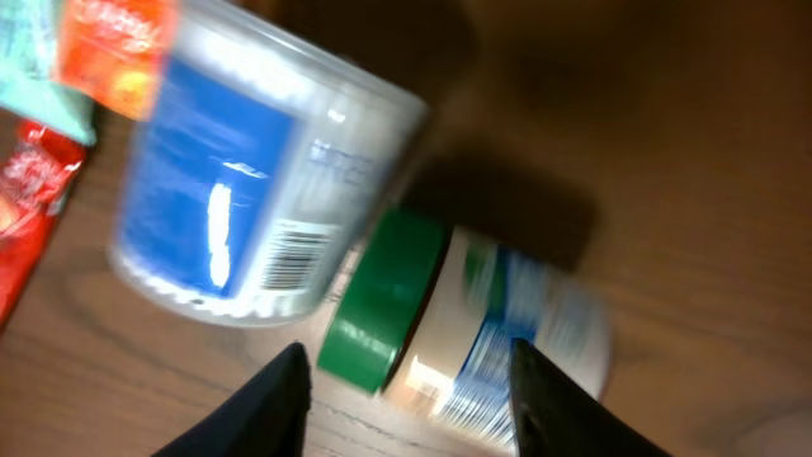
Operator: From the fingertips, how far forward (along the gripper axis) is the orange printed packet in cm? Round it. Reply in plain English.
Robot: Close to 9 cm.
Operator: Estimate the sideways and vertical offset of the orange printed packet from the gripper's line of sight. Use cm. Round it. Reply in plain English.
Robot: 10 cm to the left and 7 cm up should do it.
Operator: pointing line of jaws within 2 cm of the green Knorr lid
Robot: Yes.
